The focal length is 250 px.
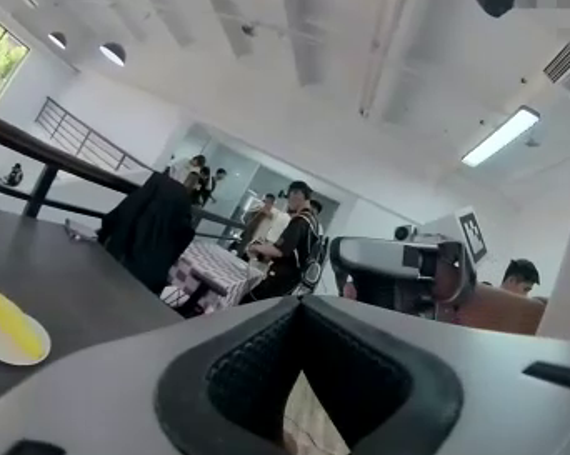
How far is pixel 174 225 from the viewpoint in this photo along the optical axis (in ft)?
3.872

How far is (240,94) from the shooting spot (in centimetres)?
399.6

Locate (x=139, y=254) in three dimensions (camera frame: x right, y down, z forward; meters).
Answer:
(-0.643, 0.137, 1.066)

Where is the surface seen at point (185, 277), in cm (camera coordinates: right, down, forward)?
(-60.2, 31.7, 152.9)

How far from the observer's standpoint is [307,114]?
12.785 ft

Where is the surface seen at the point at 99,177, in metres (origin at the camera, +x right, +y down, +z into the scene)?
(-0.830, -0.186, 0.981)

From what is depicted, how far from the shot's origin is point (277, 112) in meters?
3.971

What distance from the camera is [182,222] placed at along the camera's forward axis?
121.1cm

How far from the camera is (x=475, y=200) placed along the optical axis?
360.9cm

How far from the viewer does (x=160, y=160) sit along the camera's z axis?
432.8 cm

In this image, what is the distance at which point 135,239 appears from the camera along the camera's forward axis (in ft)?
3.488

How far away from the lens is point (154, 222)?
43.73 inches
